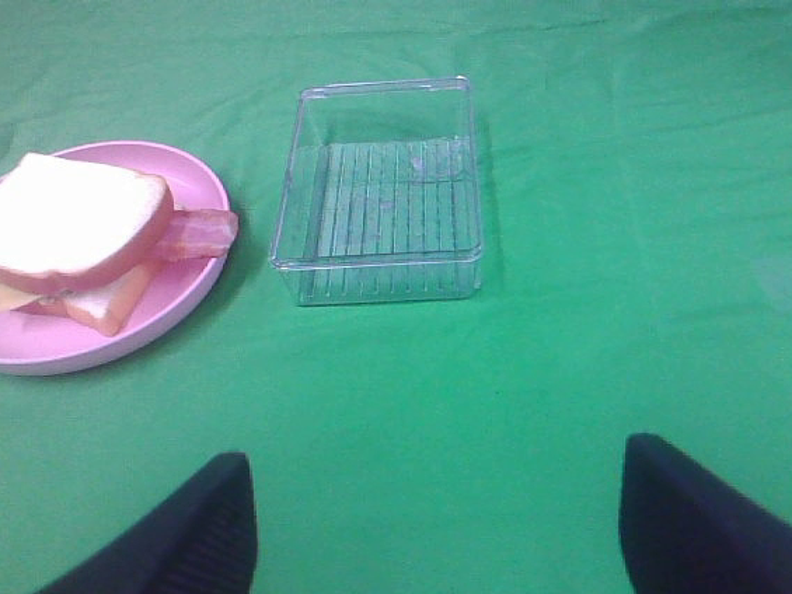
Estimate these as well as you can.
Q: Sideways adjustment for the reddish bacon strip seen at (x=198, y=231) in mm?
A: left: 143 mm
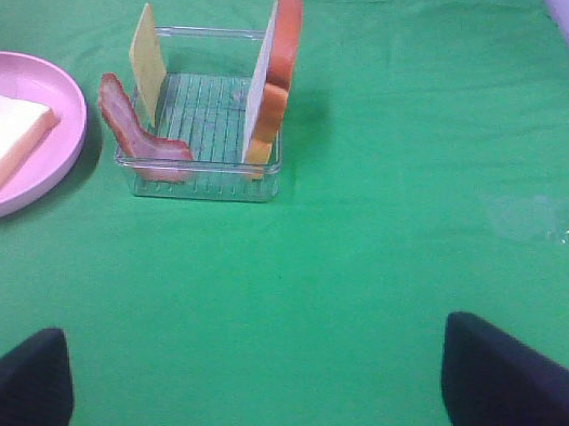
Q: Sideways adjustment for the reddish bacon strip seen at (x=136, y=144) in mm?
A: left: 86 mm
